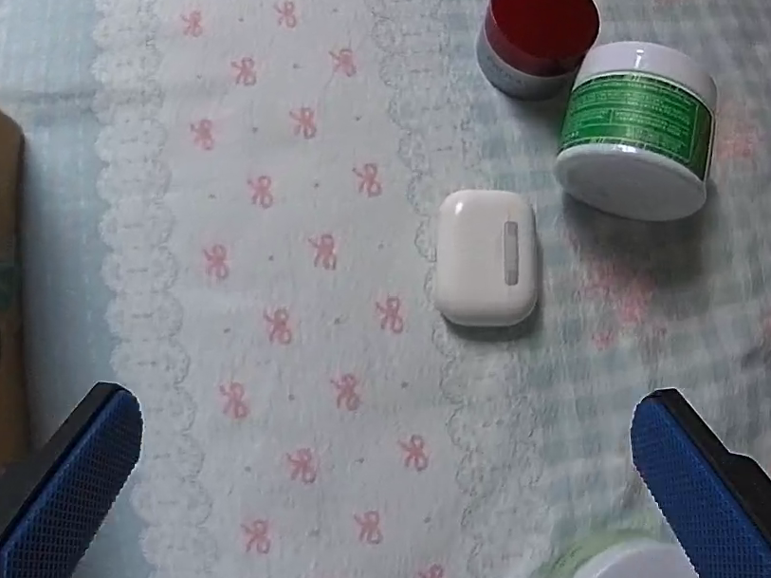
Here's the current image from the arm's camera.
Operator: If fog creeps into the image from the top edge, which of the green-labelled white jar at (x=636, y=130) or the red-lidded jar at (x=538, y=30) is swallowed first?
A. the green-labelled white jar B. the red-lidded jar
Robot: B
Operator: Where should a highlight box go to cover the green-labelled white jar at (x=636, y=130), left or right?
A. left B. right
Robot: B
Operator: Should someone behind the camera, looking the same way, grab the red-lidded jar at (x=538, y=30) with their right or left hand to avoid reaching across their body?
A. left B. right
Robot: B
